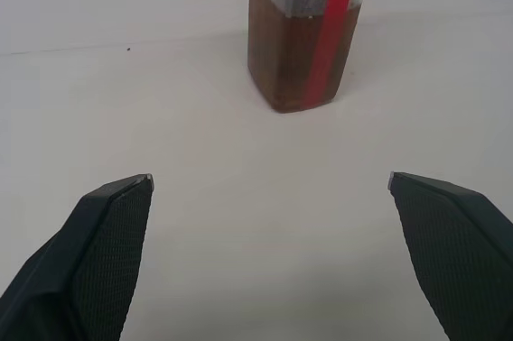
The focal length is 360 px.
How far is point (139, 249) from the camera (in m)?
0.089
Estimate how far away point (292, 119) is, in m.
0.196
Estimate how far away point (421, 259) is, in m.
0.086
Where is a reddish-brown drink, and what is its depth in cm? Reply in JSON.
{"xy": [290, 58], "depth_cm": 16.8}
